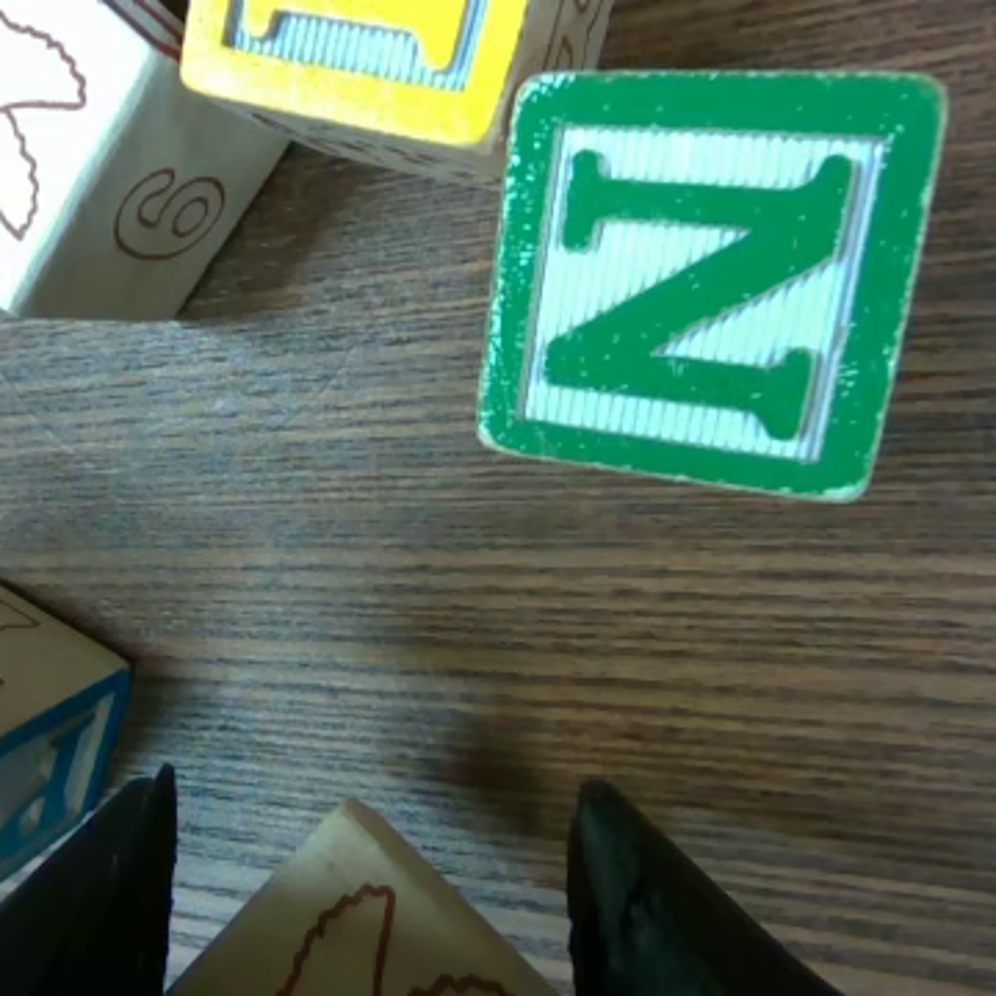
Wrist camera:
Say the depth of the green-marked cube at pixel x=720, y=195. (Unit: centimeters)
The camera is 6.5 cm from the green-marked cube at pixel x=720, y=195.
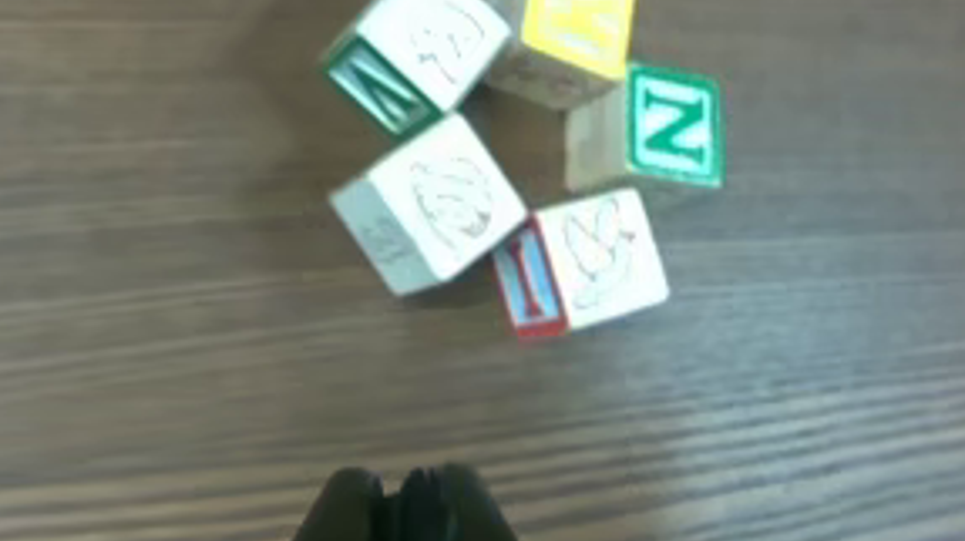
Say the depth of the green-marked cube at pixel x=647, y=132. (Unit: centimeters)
The camera is 27.9 cm from the green-marked cube at pixel x=647, y=132.
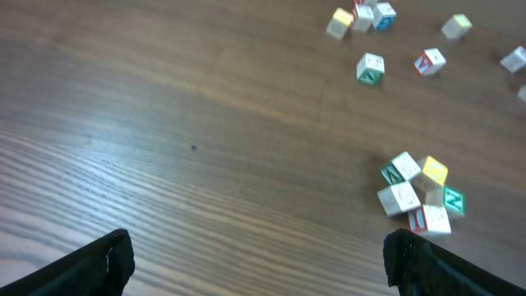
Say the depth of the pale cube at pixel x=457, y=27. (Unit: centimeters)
The camera is 50.4 cm from the pale cube at pixel x=457, y=27.
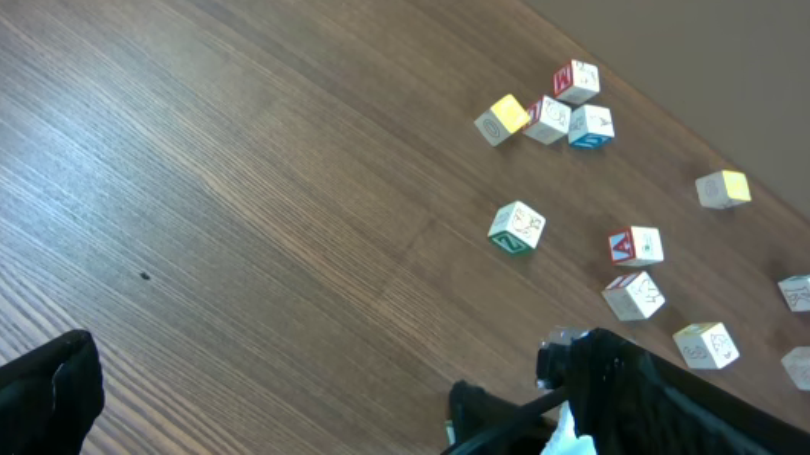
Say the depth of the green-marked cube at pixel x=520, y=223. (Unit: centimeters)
The camera is 40.4 cm from the green-marked cube at pixel x=520, y=223.
